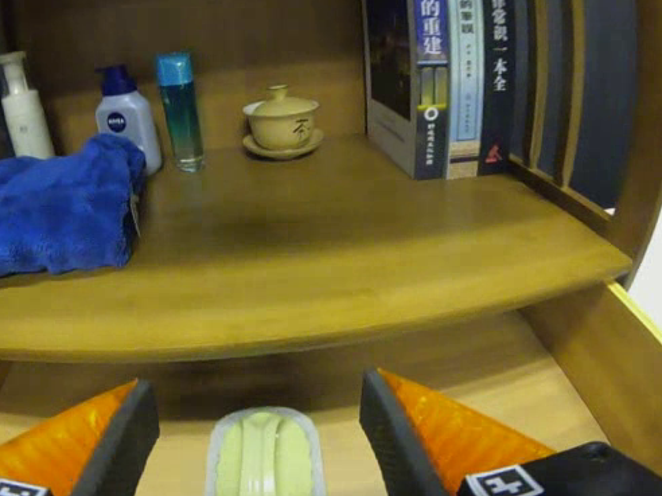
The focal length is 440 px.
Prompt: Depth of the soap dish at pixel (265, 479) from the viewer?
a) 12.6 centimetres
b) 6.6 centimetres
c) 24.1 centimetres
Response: c

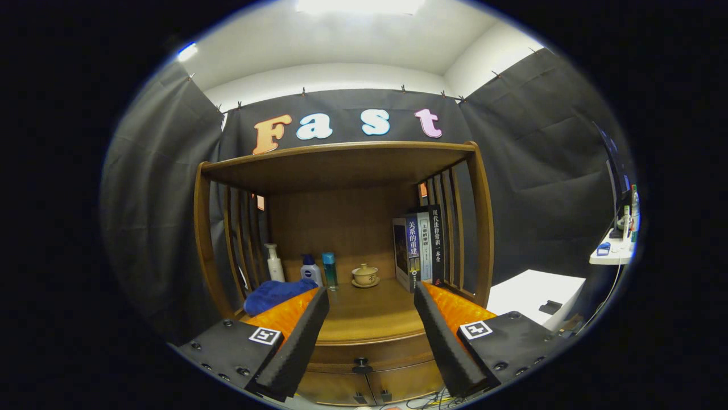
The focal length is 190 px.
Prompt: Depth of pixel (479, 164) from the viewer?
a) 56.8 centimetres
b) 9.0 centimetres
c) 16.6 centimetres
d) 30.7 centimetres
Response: d

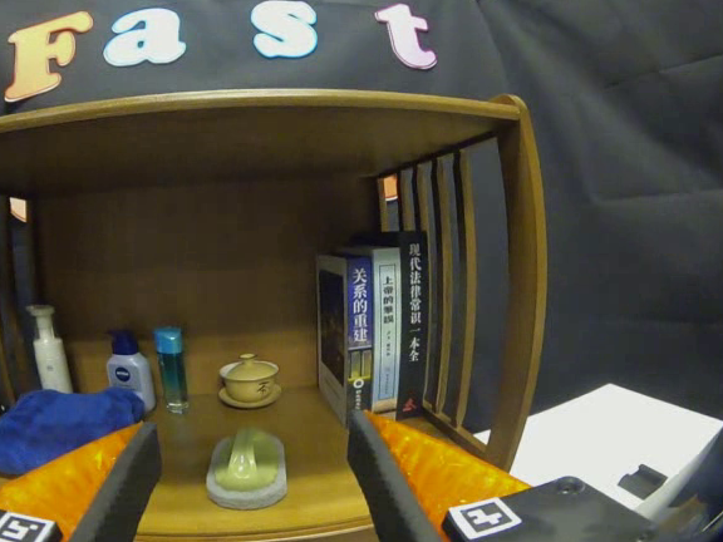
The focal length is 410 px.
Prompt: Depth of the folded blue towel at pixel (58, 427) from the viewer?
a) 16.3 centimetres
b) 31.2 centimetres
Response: b

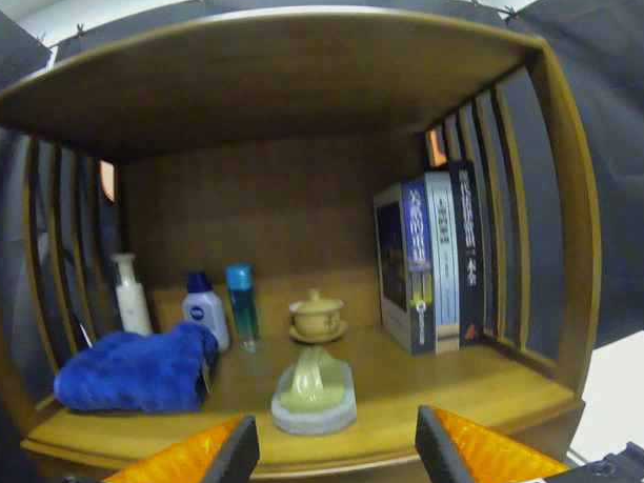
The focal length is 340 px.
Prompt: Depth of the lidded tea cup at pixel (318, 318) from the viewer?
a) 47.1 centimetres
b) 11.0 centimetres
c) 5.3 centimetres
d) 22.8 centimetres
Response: a

